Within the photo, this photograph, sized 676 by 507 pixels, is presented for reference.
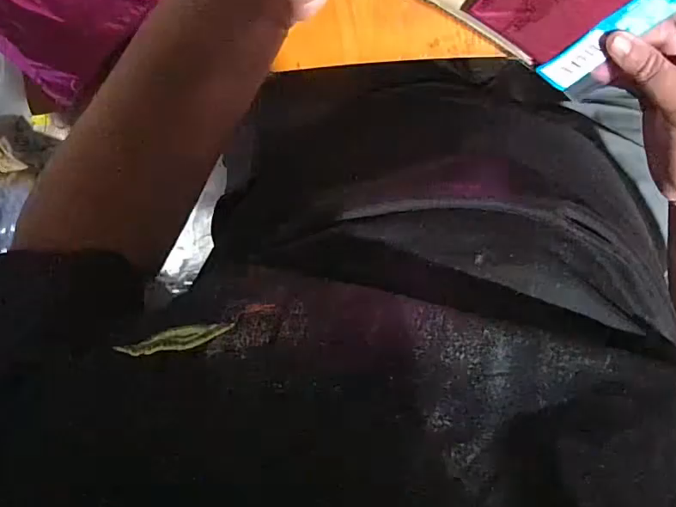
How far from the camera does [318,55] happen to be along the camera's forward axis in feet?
1.127

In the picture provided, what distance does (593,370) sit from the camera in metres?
0.223

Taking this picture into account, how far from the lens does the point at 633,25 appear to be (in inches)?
9.77

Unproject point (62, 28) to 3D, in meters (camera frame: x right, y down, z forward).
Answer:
(-0.217, -0.183, 0.354)

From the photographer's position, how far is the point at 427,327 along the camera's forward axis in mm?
223

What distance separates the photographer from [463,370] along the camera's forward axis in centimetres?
21.5

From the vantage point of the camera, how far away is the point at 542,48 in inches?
11.12

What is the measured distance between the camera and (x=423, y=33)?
33.1 centimetres

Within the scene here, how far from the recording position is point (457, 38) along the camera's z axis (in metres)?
0.329

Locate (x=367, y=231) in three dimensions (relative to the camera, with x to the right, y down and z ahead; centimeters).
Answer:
(1.5, -1.1, 27.0)

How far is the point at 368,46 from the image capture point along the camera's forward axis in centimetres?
33.8

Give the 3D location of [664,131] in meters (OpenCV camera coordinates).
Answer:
(0.195, -0.073, 0.264)
